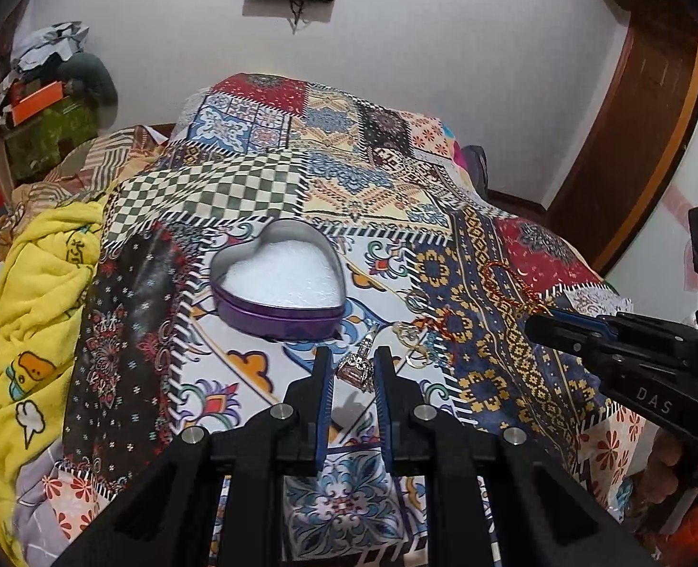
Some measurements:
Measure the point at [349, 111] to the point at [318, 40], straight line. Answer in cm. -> Best guess: 78.2 cm.
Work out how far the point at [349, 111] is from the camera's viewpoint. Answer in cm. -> It's about 66.1 cm away.
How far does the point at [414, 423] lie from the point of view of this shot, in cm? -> The point at [414, 423] sits about 7.2 cm away.
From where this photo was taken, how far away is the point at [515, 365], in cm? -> Depth: 23.5 cm.
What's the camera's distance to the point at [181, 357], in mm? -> Maybe 167 mm.
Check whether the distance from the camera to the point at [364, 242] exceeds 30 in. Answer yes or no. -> no
